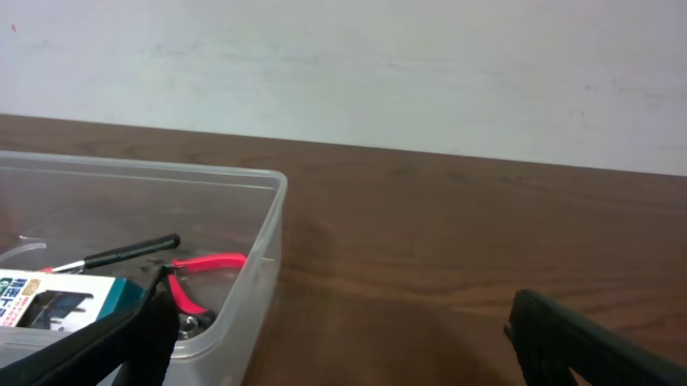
[INFO] end effector lateral offset to the container at pixel (84, 205) (centimeters): left: 26.3
[INFO] end effector to the container at pixel (84, 205) axial (centimeters): 24.1
